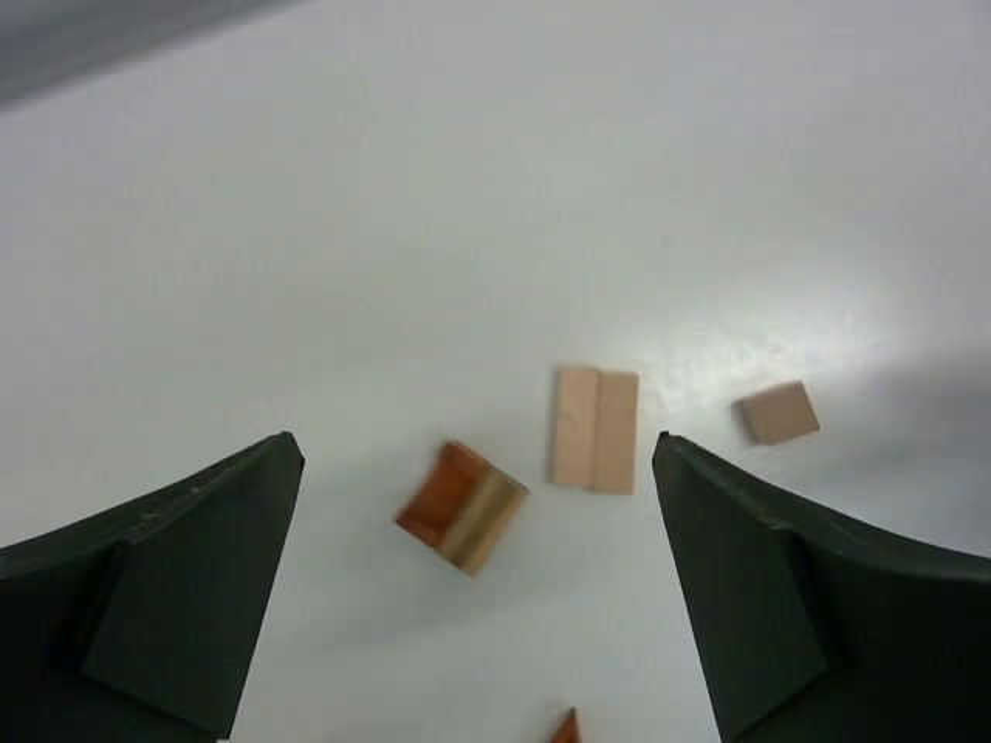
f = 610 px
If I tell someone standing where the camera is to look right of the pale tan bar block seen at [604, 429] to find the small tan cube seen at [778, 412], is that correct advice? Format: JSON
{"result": "yes"}
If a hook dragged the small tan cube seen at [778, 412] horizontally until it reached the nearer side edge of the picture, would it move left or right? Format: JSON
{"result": "right"}
